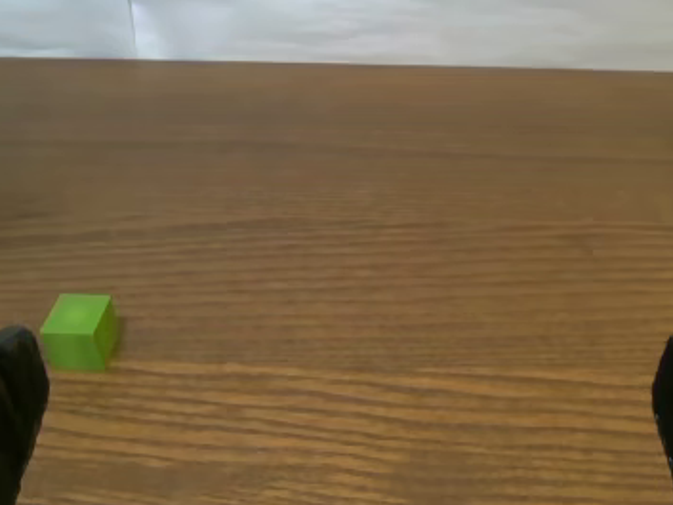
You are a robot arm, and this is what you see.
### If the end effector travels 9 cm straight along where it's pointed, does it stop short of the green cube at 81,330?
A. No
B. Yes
B

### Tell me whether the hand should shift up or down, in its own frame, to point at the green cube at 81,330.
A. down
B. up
A

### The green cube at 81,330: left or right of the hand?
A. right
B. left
B

